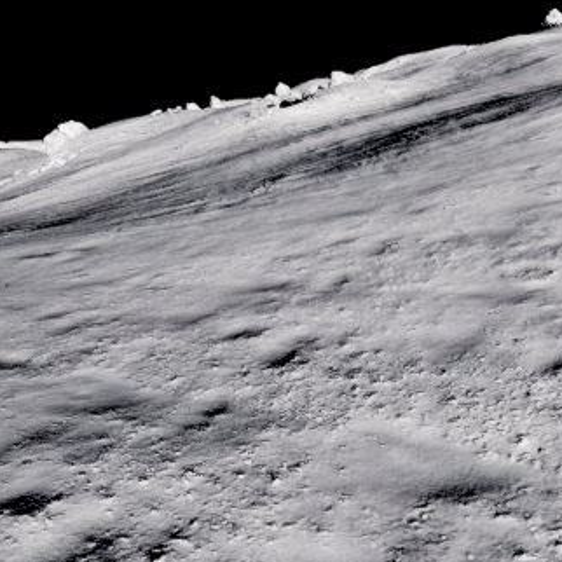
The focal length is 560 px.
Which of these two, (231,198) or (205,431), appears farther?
(231,198)

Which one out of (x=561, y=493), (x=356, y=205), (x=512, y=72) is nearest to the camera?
(x=561, y=493)

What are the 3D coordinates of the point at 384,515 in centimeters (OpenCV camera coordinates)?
(85, 194, 445)

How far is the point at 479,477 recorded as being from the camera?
4.89 metres

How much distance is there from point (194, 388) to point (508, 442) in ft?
11.9

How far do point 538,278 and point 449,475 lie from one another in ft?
15.3

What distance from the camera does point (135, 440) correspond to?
18.8 ft

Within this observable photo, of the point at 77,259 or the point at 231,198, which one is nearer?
the point at 77,259

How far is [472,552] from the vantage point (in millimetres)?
4028

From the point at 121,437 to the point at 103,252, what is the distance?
9.65m

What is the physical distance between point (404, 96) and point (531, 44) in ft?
70.5

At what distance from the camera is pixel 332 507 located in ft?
15.0

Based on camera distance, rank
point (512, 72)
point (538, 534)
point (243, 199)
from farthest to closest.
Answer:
point (512, 72) > point (243, 199) > point (538, 534)

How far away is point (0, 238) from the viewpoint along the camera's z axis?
2288cm

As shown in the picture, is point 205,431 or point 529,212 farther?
point 529,212

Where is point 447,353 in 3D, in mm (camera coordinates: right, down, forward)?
(2035, 924, 6956)

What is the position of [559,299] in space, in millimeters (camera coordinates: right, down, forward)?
(3783, 299, 7914)

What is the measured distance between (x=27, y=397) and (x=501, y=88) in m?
37.8

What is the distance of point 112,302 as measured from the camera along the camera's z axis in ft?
34.0

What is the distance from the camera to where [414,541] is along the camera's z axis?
4.15m

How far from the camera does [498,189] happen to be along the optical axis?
1299 cm

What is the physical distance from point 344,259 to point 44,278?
7.22 meters

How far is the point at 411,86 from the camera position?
5035 centimetres
